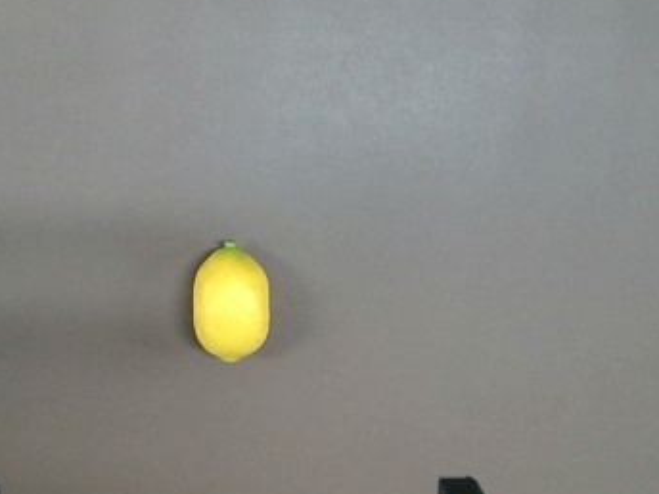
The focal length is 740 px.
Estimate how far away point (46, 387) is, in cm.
61.6
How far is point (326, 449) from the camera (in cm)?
62.8
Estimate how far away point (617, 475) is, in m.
0.637
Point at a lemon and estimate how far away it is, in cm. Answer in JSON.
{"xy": [230, 282], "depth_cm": 55.3}
